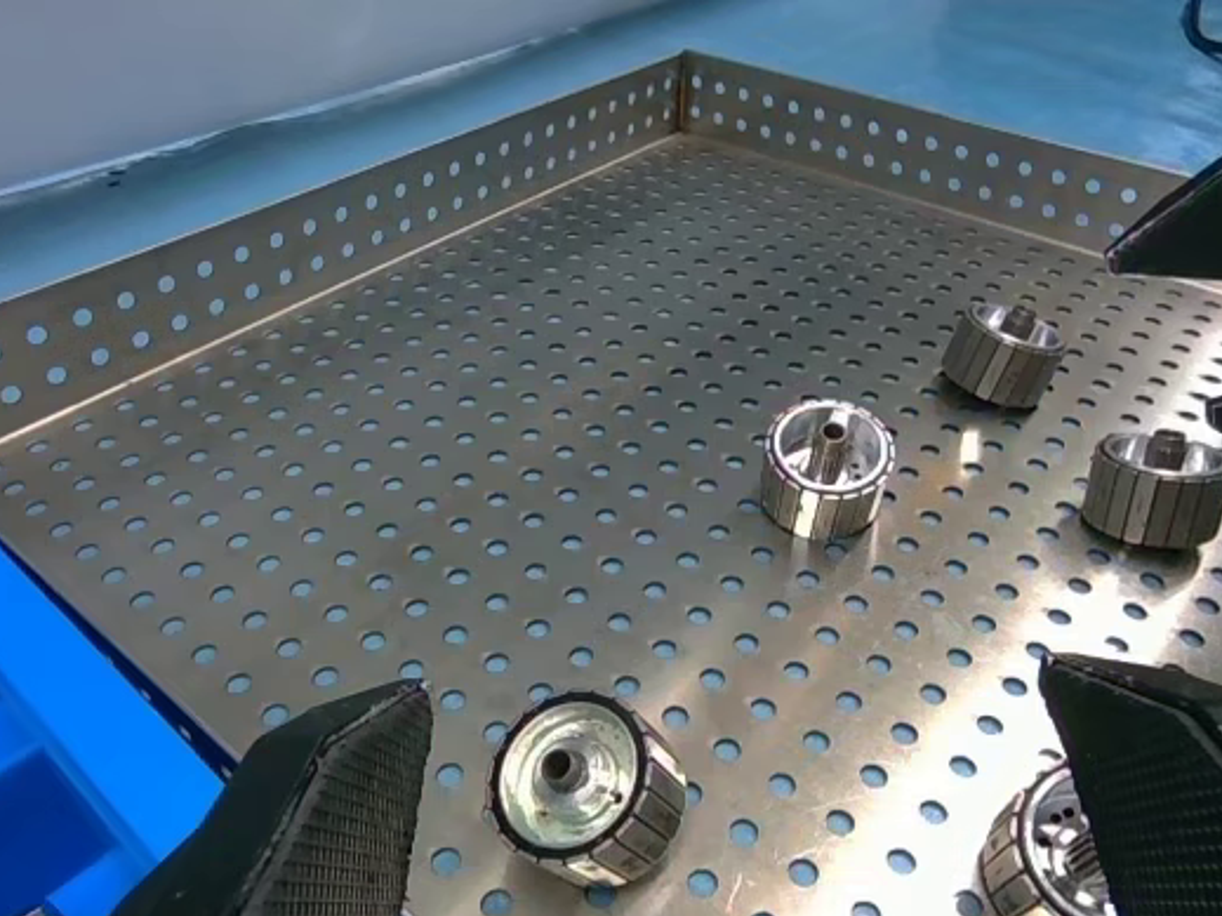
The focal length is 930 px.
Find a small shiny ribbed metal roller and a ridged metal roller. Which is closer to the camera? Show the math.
Small shiny ribbed metal roller: at (1157, 488), depth ~ 25.6 cm
Ridged metal roller: at (1041, 872), depth ~ 18.2 cm
Depths: 18.2 < 25.6
Answer: ridged metal roller
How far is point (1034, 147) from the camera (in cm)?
40.9
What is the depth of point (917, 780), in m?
0.216
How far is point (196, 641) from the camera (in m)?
0.241
